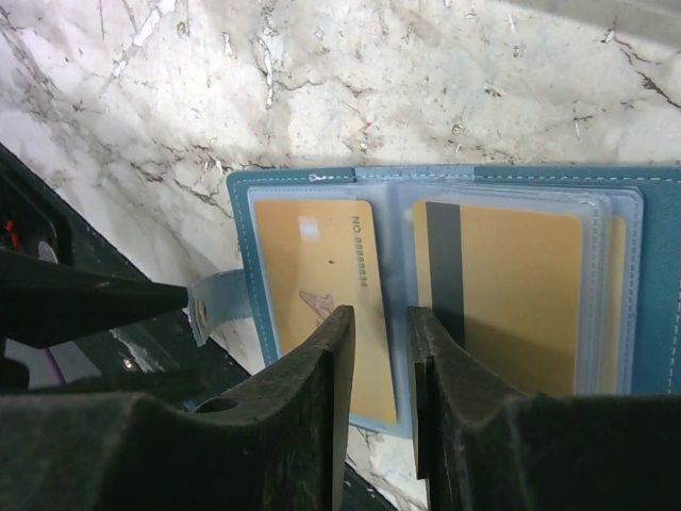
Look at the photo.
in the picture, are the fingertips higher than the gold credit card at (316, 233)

No.

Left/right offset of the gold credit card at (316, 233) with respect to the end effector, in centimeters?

2.5 cm to the left or so.

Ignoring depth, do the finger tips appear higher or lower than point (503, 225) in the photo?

In the photo, the finger tips appear lower than point (503, 225).

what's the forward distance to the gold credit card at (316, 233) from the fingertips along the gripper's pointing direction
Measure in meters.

0.034 m ahead.

